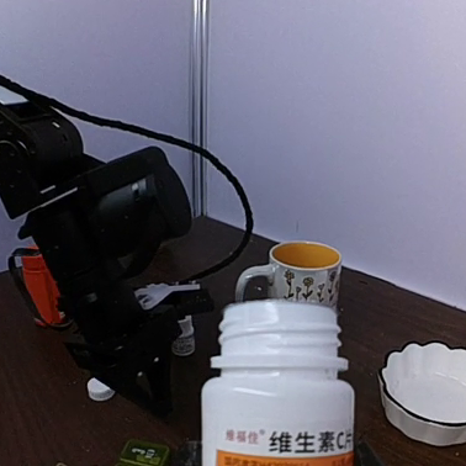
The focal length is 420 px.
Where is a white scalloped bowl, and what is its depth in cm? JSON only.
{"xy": [441, 392], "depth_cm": 42.4}
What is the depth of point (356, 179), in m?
0.741
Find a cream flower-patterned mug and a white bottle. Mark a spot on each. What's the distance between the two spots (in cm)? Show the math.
Cream flower-patterned mug: at (301, 271), depth ≈ 46.3 cm
White bottle: at (280, 407), depth ≈ 7.6 cm
Gap in the image plane ≈ 3.0 cm
Depth gap = 46.3 - 7.6 = 38.7 cm
Distance = sqrt(gap in the image plane^2 + depth gap^2) = sqrt(3.0^2 + 38.7^2) = 38.8 cm
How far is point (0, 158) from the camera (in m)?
0.249
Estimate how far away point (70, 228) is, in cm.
28.1
